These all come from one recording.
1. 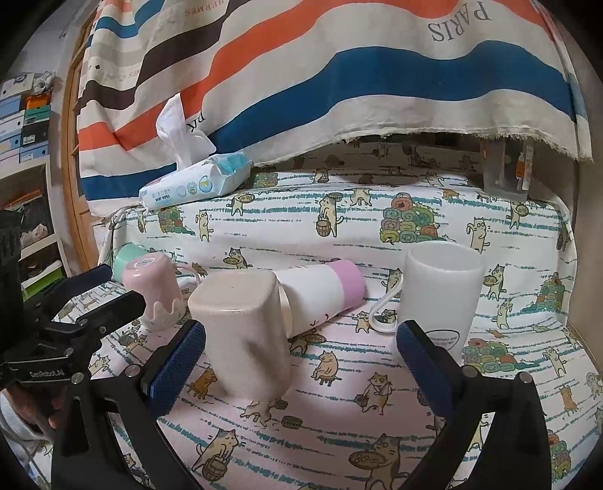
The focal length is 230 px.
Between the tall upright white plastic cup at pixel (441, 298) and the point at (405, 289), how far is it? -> I get 1.4in.
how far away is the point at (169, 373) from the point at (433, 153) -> That's roughly 18.5in.
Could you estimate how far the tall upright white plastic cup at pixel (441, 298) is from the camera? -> Maybe 6.0in.
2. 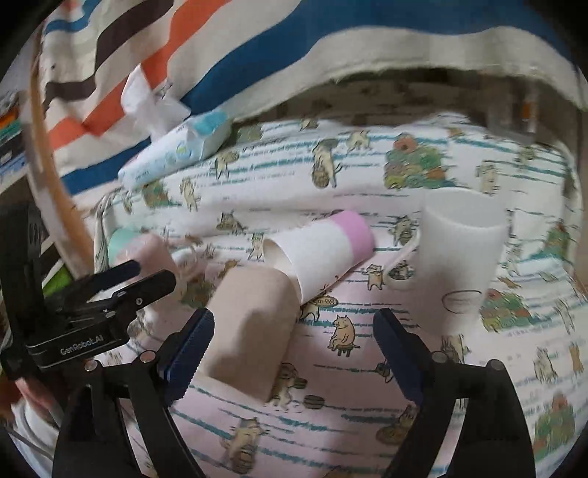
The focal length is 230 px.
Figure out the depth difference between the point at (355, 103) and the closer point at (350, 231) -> Just about 2.9in.
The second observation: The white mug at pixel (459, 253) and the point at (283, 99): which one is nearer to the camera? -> The white mug at pixel (459, 253), I think.
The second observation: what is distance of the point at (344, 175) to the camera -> 9.2in or so.
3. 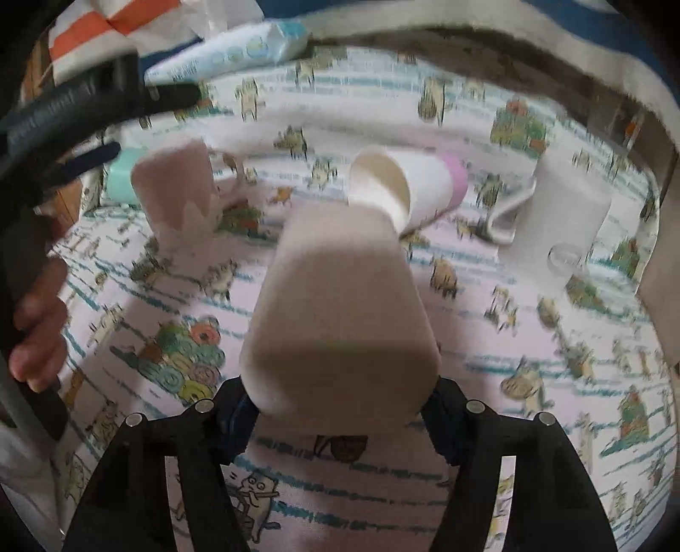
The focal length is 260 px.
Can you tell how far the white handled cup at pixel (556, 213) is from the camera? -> The depth is 5.5in.
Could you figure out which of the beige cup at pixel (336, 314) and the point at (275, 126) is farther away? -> It's the point at (275, 126).
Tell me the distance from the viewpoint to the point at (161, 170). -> Roughly 6.6in.
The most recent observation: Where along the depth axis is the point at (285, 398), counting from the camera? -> Somewhere near 3.1in.
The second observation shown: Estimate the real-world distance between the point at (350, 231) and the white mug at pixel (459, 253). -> Looks like 4.9in.
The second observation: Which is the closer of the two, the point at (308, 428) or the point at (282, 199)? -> Closer: the point at (308, 428)
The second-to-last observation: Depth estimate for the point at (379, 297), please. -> It's about 8.8in away.
